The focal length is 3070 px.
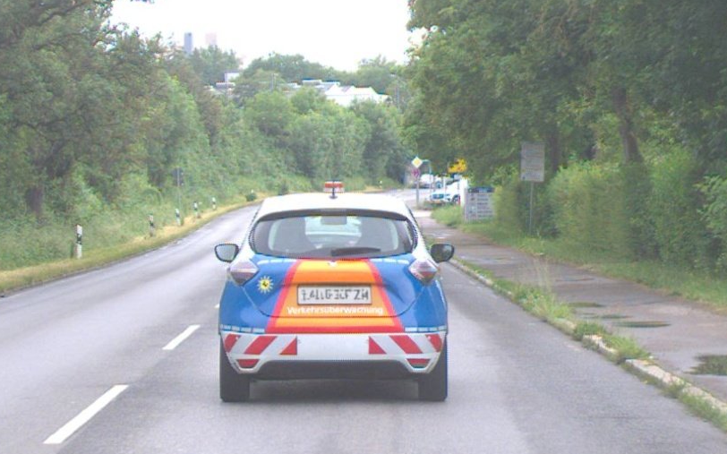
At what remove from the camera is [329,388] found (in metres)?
21.7

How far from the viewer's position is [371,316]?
855 inches

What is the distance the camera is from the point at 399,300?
71.1 ft

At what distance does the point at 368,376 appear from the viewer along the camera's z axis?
21.6 m

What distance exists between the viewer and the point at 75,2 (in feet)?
238

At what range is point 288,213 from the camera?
72.3 ft

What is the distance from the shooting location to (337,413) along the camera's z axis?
892 inches

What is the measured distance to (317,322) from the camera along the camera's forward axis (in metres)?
21.7

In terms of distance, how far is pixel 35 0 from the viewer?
6986cm
